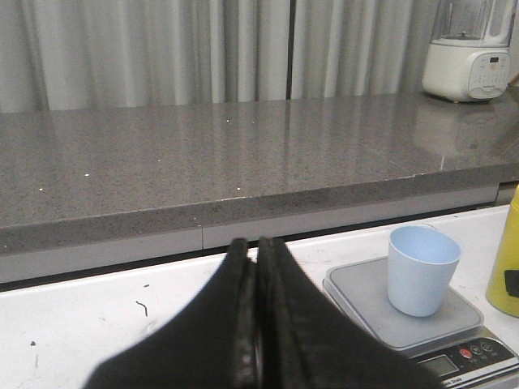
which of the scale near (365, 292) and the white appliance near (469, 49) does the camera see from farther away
white appliance

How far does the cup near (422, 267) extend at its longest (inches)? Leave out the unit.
4.0

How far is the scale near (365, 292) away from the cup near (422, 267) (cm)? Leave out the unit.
9.9

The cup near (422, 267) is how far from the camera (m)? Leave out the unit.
0.417

